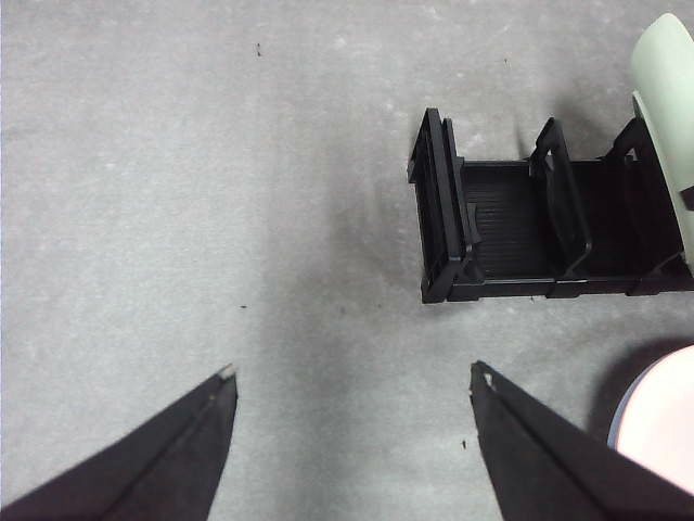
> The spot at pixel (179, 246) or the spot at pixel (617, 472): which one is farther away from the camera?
spot at pixel (179, 246)
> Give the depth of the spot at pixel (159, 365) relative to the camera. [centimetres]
34.3
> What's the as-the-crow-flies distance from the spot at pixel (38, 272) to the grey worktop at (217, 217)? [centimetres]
13.4
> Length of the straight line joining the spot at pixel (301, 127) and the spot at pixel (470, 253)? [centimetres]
20.6
